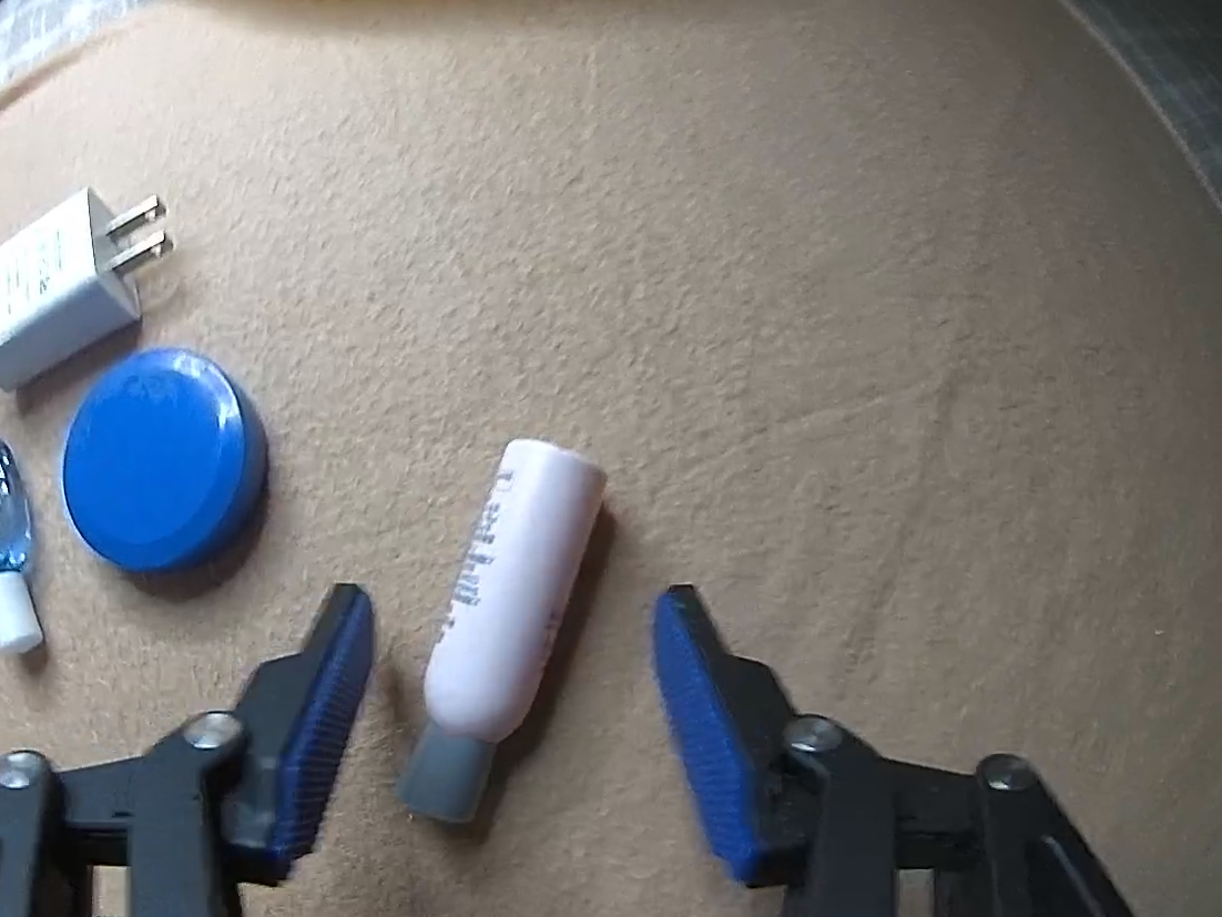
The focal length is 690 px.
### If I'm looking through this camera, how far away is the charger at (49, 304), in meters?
0.137 m

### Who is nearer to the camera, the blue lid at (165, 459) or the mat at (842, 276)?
The blue lid

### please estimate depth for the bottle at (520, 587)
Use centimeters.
11.7 cm

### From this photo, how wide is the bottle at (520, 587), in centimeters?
2.0 cm

